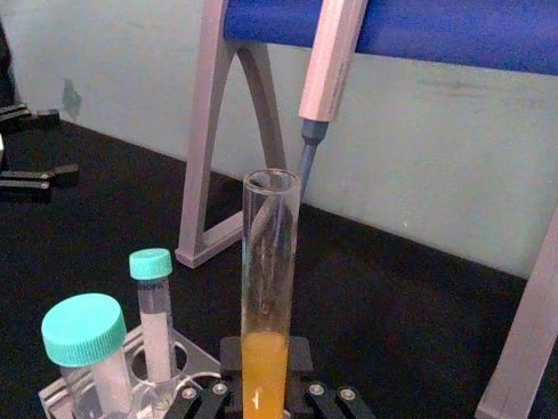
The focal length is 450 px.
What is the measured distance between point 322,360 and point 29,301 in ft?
0.834

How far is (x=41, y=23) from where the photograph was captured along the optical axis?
744 millimetres

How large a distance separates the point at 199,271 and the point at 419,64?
0.272m

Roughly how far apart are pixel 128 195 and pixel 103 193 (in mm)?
36

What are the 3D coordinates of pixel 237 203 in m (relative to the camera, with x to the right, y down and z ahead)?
(-0.050, -0.007, 0.540)

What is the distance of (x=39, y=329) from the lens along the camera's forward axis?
0.346 m

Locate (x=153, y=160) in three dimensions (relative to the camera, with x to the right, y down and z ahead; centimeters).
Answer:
(-18.6, -7.3, 65.2)

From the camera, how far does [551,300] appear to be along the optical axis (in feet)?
0.836

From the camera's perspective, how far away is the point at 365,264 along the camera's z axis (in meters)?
0.434

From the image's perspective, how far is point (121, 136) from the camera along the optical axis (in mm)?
731

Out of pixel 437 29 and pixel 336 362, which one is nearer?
pixel 437 29

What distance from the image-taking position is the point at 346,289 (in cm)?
40.1

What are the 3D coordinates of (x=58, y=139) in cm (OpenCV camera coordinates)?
(-37.0, -11.7, 72.6)

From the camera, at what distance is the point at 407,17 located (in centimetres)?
27.6

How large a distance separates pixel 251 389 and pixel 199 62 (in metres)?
0.299

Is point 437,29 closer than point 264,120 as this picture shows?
Yes

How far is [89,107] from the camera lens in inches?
29.85

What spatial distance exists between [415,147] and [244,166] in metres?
0.230

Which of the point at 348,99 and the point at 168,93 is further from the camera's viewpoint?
the point at 168,93

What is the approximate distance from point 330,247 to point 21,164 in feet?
1.582

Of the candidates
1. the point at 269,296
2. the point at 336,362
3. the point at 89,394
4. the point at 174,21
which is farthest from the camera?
the point at 174,21

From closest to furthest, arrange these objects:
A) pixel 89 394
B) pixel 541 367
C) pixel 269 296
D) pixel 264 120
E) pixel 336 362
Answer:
pixel 269 296, pixel 89 394, pixel 541 367, pixel 336 362, pixel 264 120

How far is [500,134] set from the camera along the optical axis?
0.388 meters
